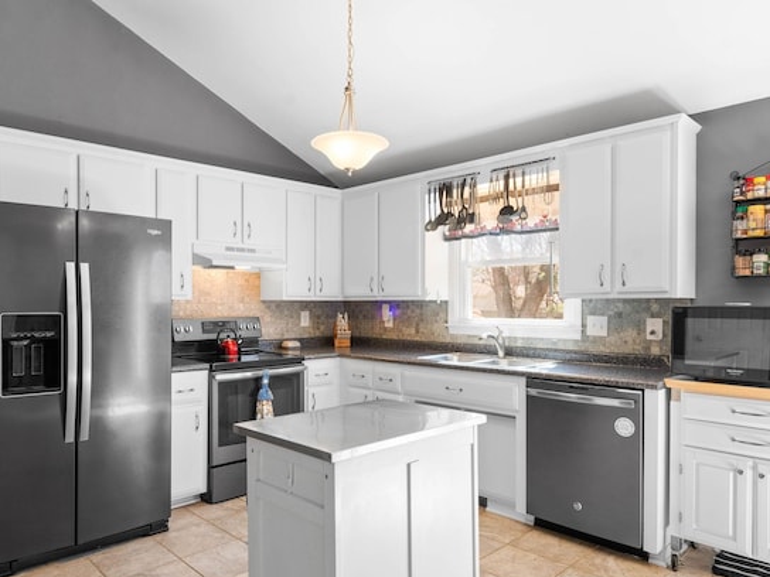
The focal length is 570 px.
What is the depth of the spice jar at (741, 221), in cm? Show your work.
Endpoints: (741, 205), (739, 237)
Physical span ≈ 16.9 cm
Span in the image = √((741 - 739)² + (237 - 205)²) = 32 px
Depth = focal length × physical span / span in the image = 570 × 16.9 / 32 = 301.0 cm
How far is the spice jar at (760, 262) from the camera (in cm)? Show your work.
Endpoints: (760, 249), (760, 275)
Physical span ≈ 13.3 cm
Span in the image = 275 - 249 = 26 px
Depth = focal length × physical span / span in the image = 570 × 13.3 / 26 = 291.6 cm
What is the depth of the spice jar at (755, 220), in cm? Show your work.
Endpoints: (756, 204), (756, 236)
Physical span ≈ 16.6 cm
Span in the image = 236 - 204 = 32 px
Depth = focal length × physical span / span in the image = 570 × 16.6 / 32 = 295.7 cm
